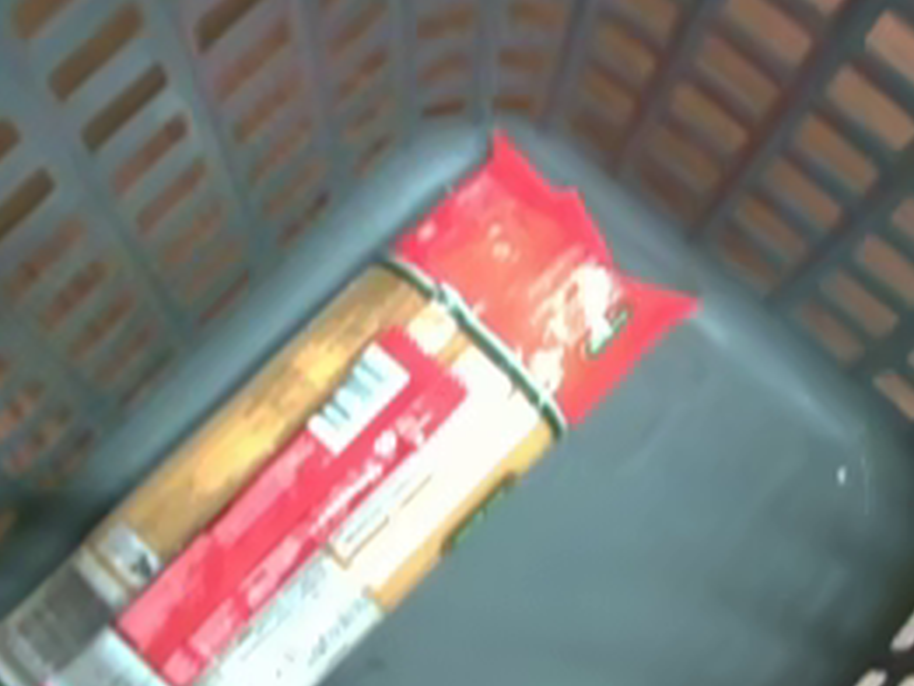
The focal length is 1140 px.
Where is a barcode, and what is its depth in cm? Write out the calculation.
Position in the image: (372, 379)
Edge pixels: (327, 443), (390, 359)
Span in pixels = sqrt((390 - 327)^2 + (443 - 359)^2) = 105 px
Physical span ≈ 3.2 cm
Depth = focal length * physical span / span in pixels = 1140 * 3.2 / 105 = 34.7 cm
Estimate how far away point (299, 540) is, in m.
0.34
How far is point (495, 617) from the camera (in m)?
0.38
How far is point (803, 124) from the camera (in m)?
0.31
